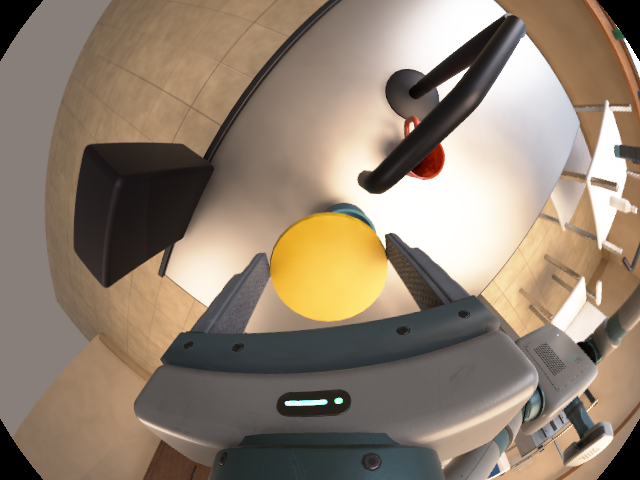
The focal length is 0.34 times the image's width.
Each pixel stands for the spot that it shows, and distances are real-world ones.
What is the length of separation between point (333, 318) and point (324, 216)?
108 millimetres

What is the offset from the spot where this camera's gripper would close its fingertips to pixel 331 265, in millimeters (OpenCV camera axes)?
(5, 9, -6)

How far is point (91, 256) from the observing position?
0.21 m

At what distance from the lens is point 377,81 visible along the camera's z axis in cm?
35.6

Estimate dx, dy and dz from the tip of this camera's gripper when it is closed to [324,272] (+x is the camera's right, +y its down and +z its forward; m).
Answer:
(-0.002, 0.016, -0.003)

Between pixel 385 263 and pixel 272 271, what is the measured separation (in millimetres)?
107

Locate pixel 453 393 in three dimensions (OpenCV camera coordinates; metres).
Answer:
(0.033, 0.037, 0.038)

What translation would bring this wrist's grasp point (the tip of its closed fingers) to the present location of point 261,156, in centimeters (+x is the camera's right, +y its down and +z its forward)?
(-12.6, -18.5, 21.2)

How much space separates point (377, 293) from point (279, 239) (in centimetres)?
10.9

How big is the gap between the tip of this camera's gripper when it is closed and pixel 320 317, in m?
0.07

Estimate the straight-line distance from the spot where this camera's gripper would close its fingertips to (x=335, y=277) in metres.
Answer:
0.02

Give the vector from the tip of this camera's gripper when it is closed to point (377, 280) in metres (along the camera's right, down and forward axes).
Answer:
(0.050, 0.025, -0.002)

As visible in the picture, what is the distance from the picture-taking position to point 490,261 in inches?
18.68

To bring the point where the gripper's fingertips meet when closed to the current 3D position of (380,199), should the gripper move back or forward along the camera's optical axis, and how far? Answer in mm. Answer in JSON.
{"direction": "forward", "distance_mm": 232}

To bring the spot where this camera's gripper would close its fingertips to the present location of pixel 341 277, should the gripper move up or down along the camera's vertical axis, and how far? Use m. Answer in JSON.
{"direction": "down", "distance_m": 0.021}

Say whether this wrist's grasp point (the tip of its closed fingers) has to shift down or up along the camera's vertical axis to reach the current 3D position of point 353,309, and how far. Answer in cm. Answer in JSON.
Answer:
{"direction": "down", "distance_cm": 5.7}

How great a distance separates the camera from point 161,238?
1.197 feet

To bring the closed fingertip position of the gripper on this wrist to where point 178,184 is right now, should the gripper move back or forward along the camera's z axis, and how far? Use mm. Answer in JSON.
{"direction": "forward", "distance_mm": 110}

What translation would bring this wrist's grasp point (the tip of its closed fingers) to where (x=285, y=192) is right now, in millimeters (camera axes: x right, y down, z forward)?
(-77, -112, 236)

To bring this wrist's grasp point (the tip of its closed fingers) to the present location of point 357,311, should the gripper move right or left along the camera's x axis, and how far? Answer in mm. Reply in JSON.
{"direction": "right", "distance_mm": 33}
